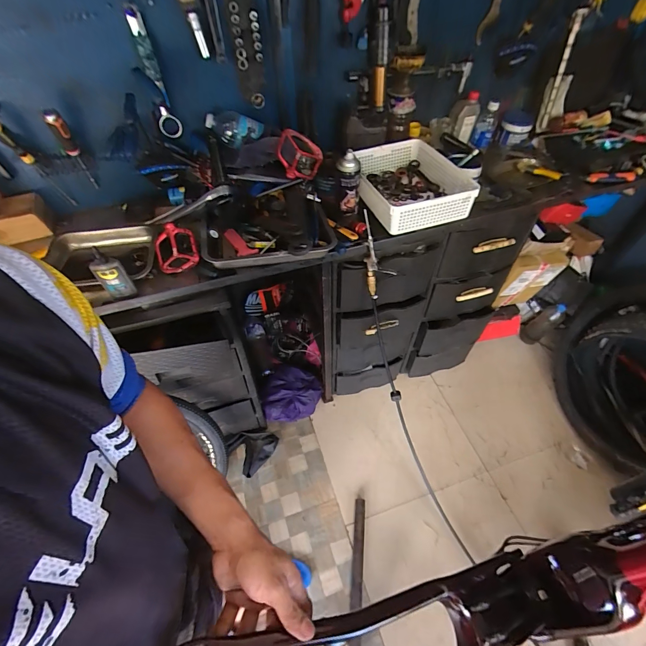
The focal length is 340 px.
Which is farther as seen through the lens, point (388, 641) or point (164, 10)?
point (388, 641)

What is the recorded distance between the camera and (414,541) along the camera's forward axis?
1.239 meters

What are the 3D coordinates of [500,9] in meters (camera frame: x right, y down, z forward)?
(0.464, -0.820, 0.888)

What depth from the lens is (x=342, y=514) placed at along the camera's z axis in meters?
1.250

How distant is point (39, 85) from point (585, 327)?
76.81 inches

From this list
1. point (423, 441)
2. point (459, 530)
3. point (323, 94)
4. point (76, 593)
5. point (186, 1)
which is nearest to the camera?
point (76, 593)

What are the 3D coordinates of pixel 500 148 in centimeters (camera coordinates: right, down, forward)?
(61.3, -60.5, 117.6)

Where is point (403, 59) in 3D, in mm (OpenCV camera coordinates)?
(196, -641, 825)

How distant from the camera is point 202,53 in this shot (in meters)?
0.789

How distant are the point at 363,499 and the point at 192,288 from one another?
998 mm

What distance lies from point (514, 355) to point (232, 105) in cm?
153.7

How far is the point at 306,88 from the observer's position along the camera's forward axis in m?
0.919

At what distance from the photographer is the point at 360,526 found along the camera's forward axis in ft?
3.991

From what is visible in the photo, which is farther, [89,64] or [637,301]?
[637,301]

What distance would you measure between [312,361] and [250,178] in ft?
2.984

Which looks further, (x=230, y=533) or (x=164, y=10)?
(x=164, y=10)

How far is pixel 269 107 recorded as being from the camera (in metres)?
0.896

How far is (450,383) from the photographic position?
62.01 inches

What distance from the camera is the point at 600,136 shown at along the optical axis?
3.668ft

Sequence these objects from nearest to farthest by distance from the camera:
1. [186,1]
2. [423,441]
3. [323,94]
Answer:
[186,1] < [323,94] < [423,441]

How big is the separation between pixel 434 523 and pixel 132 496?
126.8 cm

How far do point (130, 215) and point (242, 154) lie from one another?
1.287 ft

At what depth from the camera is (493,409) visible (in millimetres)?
1485
